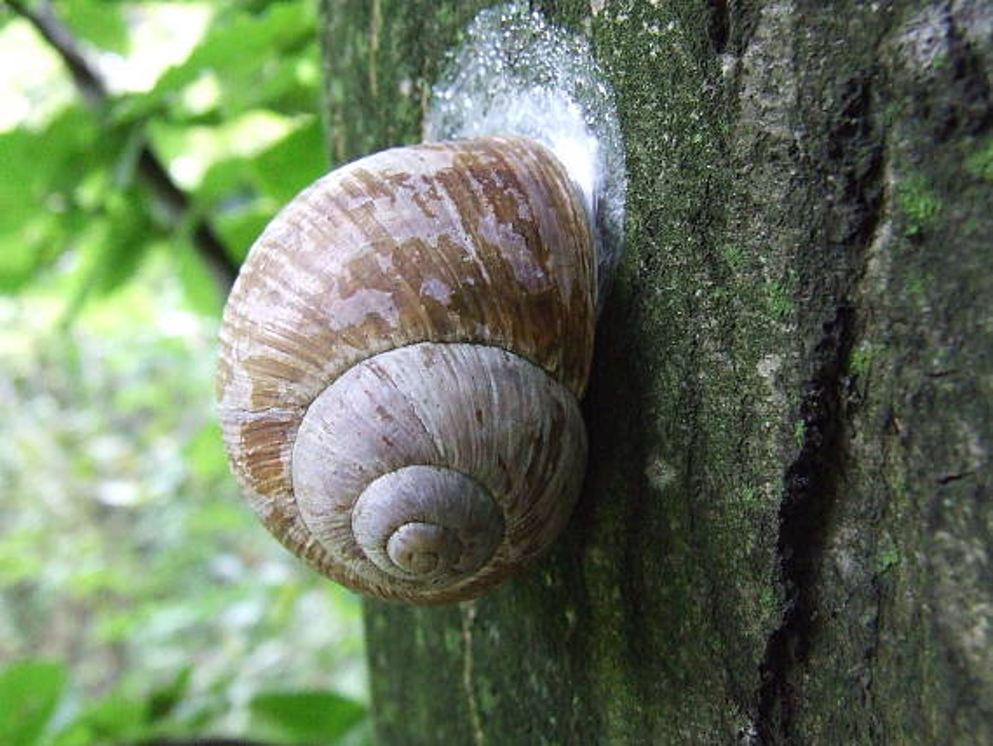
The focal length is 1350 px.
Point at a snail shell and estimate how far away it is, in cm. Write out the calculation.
Position in the image: (417, 368)
Edges: (368, 591), (462, 142)
Apparent size = √((462 - 368)² + (591 - 142)²) = 459 px
Physical size ≈ 4.0 cm
Depth = focal length · physical size / apparent size = 1350 · 4.0 / 459 = 11.8 cm
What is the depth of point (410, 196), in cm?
11.8
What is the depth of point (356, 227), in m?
0.116
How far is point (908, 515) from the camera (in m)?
0.101
